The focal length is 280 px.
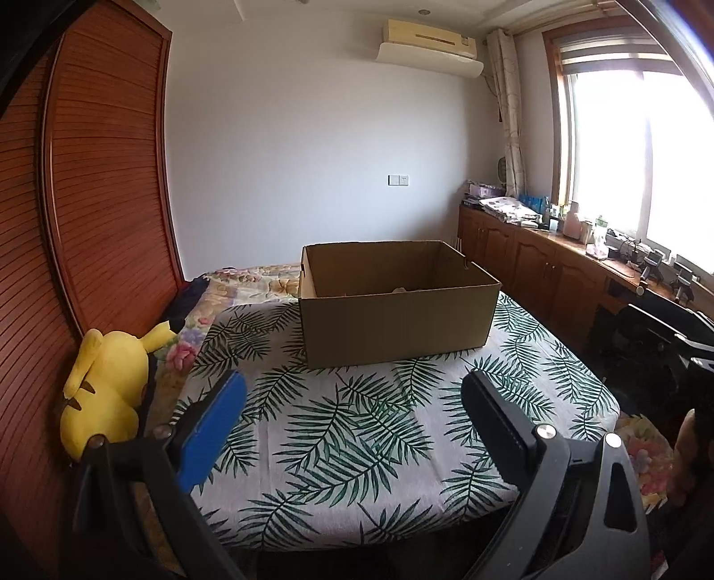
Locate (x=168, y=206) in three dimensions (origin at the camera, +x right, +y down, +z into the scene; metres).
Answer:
(-0.875, -0.421, 1.021)

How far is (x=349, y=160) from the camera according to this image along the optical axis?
76.37 inches

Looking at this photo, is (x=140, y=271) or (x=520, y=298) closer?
(x=140, y=271)

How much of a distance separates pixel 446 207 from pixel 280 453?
7.713 ft

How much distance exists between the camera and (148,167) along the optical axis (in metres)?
0.810

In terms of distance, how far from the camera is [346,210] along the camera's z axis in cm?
212.7

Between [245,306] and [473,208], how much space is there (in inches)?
81.28

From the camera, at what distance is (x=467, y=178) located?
2.117 meters

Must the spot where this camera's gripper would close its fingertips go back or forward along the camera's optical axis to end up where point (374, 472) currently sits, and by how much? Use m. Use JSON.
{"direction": "forward", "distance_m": 0.117}

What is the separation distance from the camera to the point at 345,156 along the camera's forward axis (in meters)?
1.922

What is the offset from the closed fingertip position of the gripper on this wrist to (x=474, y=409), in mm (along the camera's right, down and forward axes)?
(47, 10, -35)

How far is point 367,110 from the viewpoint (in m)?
1.766

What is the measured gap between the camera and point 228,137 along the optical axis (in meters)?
1.683

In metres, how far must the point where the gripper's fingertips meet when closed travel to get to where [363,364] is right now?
0.286

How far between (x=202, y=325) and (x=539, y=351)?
0.937 m

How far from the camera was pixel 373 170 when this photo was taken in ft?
6.575

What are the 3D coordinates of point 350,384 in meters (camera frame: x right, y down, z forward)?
(-0.007, 0.124, 0.373)

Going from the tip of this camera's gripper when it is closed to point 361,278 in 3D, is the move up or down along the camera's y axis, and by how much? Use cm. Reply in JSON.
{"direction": "up", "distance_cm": 7.4}

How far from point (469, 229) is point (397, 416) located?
2146mm

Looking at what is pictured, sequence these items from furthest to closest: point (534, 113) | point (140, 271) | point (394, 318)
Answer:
1. point (534, 113)
2. point (140, 271)
3. point (394, 318)

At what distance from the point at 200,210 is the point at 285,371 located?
2.067 metres

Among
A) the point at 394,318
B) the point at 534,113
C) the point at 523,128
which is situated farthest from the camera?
the point at 523,128

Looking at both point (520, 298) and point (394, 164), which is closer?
point (520, 298)

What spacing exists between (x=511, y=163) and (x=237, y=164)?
2.129 meters

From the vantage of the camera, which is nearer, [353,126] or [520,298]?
[520,298]

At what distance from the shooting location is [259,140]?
174.9 centimetres

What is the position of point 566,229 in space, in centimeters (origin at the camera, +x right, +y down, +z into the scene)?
(135.3, -42.5, 133.1)
